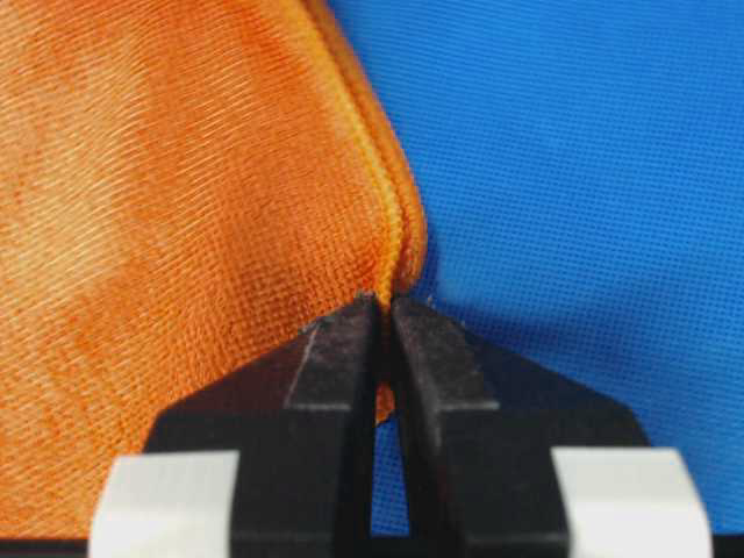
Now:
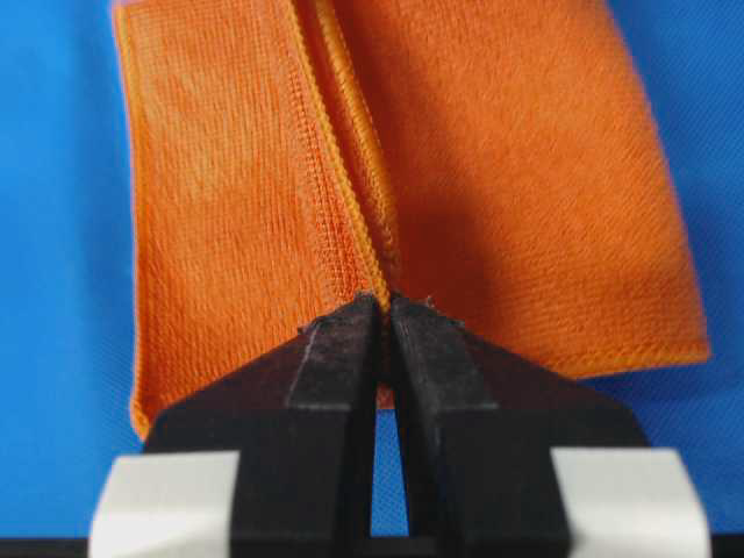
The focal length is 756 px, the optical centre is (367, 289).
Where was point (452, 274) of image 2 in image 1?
out of view
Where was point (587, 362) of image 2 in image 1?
out of view
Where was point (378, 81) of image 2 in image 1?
out of view
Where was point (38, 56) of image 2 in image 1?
out of view
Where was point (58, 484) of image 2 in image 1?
out of view
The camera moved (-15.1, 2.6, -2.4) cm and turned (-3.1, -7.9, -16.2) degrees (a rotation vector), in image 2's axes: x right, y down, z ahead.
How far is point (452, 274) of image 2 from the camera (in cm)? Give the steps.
Match in image 1: out of view, so can't triangulate
Estimated depth ≈ 18.9 cm
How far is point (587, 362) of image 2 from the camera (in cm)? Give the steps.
Match in image 1: out of view, so can't triangulate
Estimated depth ≈ 18.0 cm
